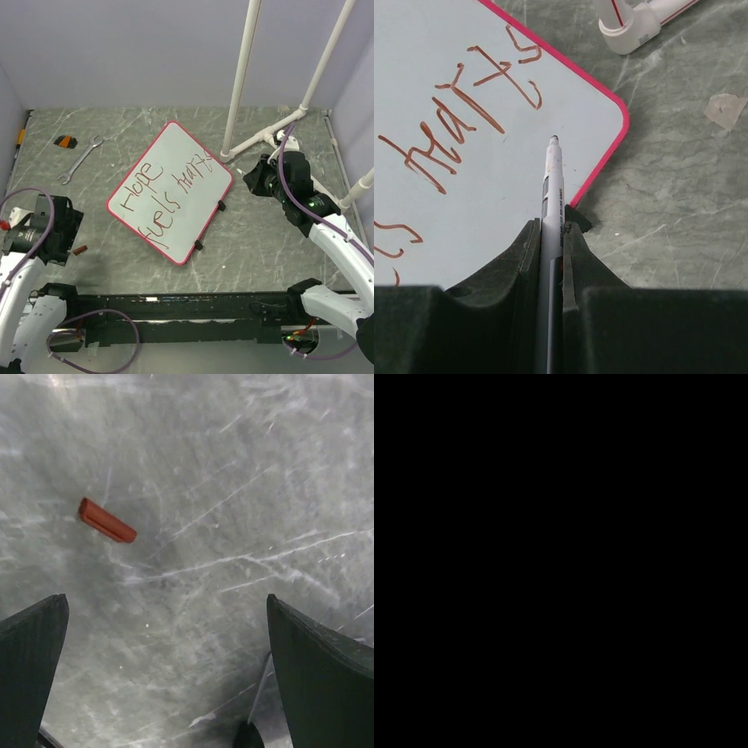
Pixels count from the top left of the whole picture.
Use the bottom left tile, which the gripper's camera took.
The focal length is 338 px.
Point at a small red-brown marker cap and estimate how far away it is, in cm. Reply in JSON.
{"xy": [108, 521], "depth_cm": 22.0}
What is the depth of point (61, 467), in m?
0.204
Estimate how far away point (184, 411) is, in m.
0.218
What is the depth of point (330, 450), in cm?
27.8
